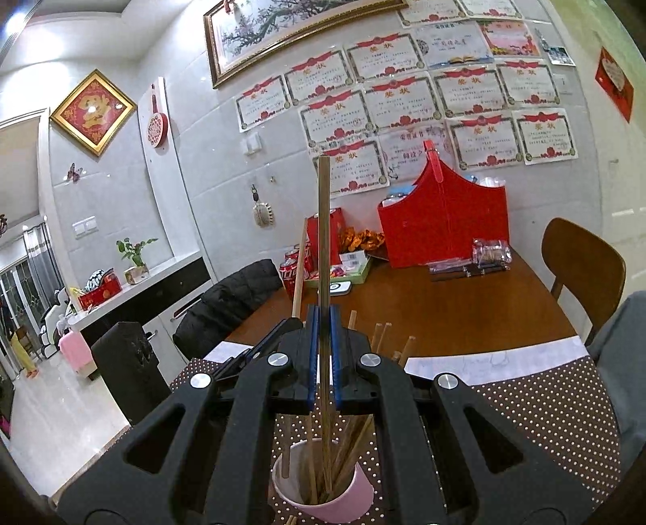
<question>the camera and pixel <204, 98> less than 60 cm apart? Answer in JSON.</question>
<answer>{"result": false}</answer>
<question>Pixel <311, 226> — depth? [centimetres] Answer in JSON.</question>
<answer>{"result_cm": 90.4}</answer>
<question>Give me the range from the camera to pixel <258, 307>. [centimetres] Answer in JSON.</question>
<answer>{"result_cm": 83.3}</answer>
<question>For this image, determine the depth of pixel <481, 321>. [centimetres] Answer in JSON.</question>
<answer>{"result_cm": 41.6}</answer>
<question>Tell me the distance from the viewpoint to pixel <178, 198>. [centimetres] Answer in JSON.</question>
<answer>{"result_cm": 131.3}</answer>
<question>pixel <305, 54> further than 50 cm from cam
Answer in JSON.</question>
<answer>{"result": true}</answer>
